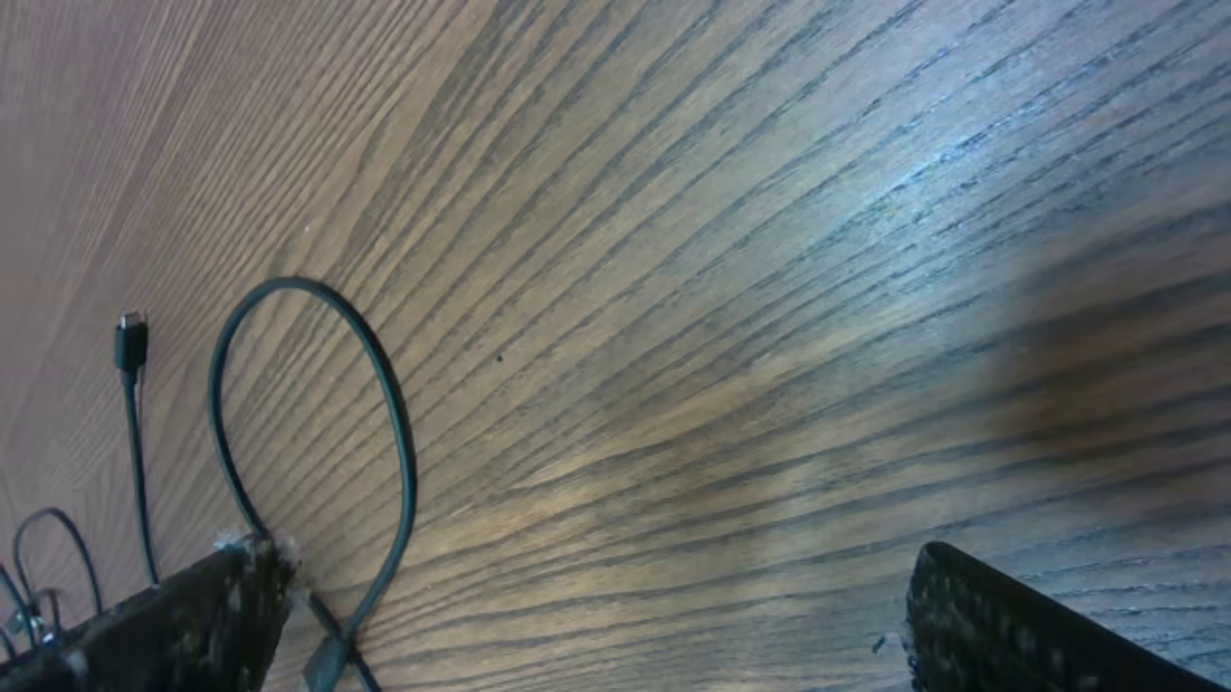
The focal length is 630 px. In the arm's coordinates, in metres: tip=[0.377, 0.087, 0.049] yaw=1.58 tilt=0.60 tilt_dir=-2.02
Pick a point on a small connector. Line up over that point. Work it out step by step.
Small connector: pixel (129, 329)
Going straight down, the gripper lands at: (743, 456)
Offset right in the image: about -0.315 m
Offset up in the image: about 0.004 m
Image right, in the arm's axes = (cos(yaw), sin(yaw)) = (cos(1.58), sin(1.58)) = (-0.009, 1.000)
Image up, in the arm's axes = (-sin(yaw), cos(yaw)) = (-1.000, -0.009)
Move = offset right * image right + offset up * image up = -0.315 * (-0.009, 1.000) + 0.004 * (-1.000, -0.009) = (-0.001, -0.315) m
Goal = tip + move = (0.377, 0.087) + (-0.001, -0.315) = (0.376, -0.228) m
Length of the move = sqrt((-0.001)^2 + (-0.315)^2) = 0.315 m
Lined up to begin with (within 0.02 m)? 0.315 >= 0.02, so no
